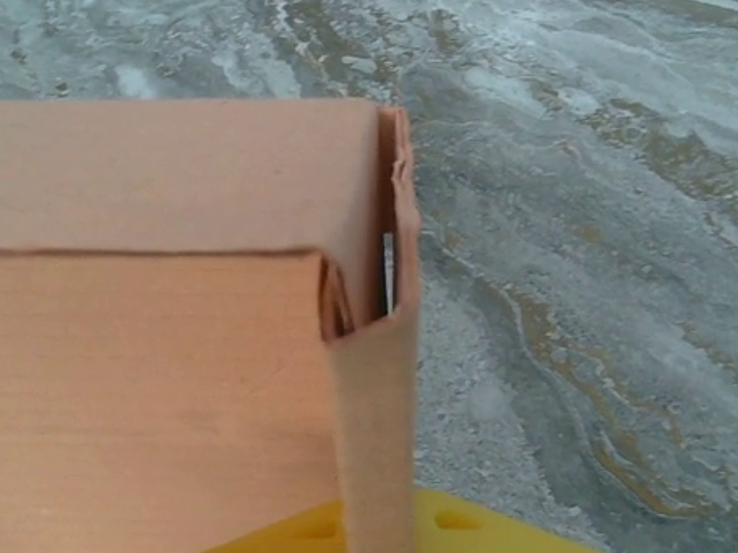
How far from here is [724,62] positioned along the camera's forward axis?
0.27 metres

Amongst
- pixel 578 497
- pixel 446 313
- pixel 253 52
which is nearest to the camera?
pixel 578 497

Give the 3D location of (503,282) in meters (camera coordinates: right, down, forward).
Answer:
(0.046, 0.002, 0.217)

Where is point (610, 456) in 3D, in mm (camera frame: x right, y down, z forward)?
(72, 54, 186)

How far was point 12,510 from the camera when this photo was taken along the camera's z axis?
0.379 feet

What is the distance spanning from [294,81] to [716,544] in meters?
0.23

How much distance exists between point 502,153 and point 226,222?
19.6cm

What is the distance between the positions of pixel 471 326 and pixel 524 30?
150 mm

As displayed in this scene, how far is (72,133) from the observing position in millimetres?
86

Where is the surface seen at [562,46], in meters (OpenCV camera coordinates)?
(0.084, -0.100, 0.275)

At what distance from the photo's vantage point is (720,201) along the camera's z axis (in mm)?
229

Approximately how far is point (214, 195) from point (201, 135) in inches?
0.65

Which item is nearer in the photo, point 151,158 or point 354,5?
point 151,158

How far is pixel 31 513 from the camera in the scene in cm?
11.6

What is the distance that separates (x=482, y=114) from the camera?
257 millimetres

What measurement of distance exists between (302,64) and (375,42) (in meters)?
0.03

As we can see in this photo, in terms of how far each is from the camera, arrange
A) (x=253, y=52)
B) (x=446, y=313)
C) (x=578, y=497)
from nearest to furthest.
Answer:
(x=578, y=497) → (x=446, y=313) → (x=253, y=52)

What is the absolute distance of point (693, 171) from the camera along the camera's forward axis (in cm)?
23.7

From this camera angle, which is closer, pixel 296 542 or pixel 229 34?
pixel 296 542

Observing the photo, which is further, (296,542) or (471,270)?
(471,270)

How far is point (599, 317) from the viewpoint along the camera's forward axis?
8.22 inches

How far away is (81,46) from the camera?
0.959ft
